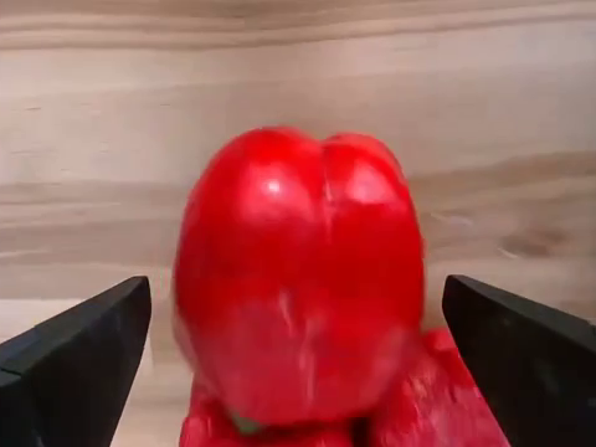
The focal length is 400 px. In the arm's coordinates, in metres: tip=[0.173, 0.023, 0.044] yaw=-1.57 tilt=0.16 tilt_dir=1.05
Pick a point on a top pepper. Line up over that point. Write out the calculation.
Top pepper: at (296, 273)
Where the gripper would land: (305, 293)
Gap right in the picture ≈ -0.003 m
Gap up in the picture ≈ 0.006 m
Picture right, in the arm's axes = (cos(yaw), sin(yaw)) = (cos(-1.57), sin(-1.57)) = (0.001, -1.000)
Picture up, in the arm's axes = (-sin(yaw), cos(yaw)) = (1.000, 0.001)
Move = gap right × picture right + gap up × picture up = -0.003 × (0.001, -1.000) + 0.006 × (1.000, 0.001) = (0.006, 0.003) m
New position = tip + move = (0.173, 0.023) + (0.006, 0.003) = (0.179, 0.026) m
Length of the move = √(0.006² + 0.003²) = 0.007 m
Lined up to begin with (within 0.02 m)? 0.007 < 0.02, so yes
